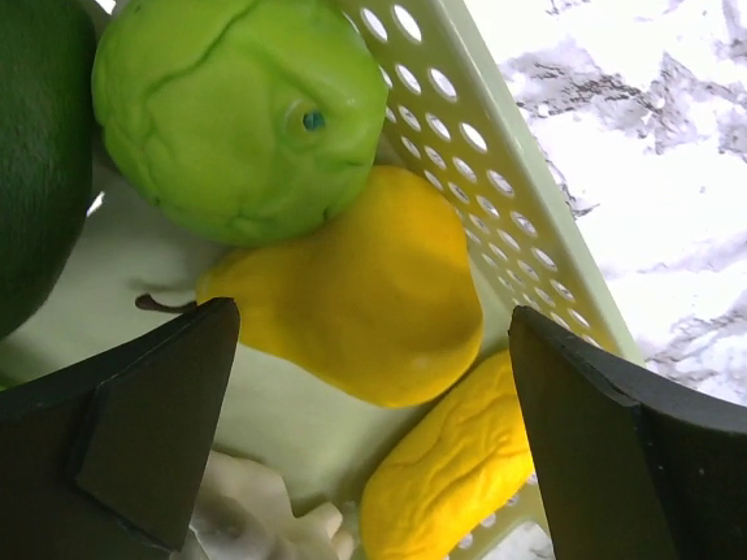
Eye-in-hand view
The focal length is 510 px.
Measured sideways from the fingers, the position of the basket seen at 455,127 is 22 mm right.
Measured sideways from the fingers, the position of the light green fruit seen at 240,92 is 22 mm left.
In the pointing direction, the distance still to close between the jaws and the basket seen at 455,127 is 19 mm.
